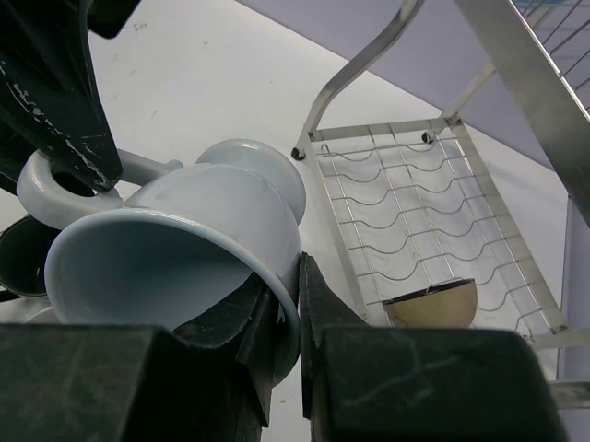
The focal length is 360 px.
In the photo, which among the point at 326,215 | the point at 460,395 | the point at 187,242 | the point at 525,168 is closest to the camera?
the point at 460,395

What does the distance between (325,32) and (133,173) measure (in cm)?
64.8

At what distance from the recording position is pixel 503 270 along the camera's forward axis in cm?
53.9

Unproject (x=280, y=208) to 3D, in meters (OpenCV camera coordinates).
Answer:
(-0.009, -0.004, 0.143)

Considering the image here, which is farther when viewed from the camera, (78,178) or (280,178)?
(280,178)

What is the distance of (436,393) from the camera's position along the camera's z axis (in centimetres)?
3.0

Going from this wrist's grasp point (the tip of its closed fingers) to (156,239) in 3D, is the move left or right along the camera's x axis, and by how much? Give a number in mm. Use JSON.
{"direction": "left", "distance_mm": 57}

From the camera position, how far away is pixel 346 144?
597mm

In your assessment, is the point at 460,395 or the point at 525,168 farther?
the point at 525,168

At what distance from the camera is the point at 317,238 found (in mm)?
538

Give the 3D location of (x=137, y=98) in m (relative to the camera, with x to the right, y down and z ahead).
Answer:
(-0.258, -0.189, 0.564)

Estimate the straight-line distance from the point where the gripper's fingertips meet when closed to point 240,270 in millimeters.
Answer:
34

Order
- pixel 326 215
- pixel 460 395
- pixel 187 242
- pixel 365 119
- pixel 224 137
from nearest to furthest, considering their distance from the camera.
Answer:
pixel 460 395 → pixel 187 242 → pixel 326 215 → pixel 224 137 → pixel 365 119

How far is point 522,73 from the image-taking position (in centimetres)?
22.3

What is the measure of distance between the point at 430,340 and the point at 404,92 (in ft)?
2.453

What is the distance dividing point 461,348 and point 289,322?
0.170 feet

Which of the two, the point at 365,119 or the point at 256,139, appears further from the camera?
the point at 365,119

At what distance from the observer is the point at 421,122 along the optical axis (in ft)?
1.967

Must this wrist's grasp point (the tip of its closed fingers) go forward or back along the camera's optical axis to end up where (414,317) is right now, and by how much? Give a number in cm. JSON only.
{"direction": "forward", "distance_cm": 25.5}

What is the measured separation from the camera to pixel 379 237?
515 millimetres

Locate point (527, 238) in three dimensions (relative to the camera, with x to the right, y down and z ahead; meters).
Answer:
(0.396, 0.033, 0.632)

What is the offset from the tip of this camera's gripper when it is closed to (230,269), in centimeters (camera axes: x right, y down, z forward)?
(-2.9, 0.5, 2.3)

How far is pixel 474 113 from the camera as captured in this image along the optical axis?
0.692 metres

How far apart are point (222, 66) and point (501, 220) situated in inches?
20.82

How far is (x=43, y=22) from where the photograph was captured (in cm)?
14.3

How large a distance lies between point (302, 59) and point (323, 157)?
230 mm

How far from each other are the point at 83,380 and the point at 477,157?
64.9 centimetres
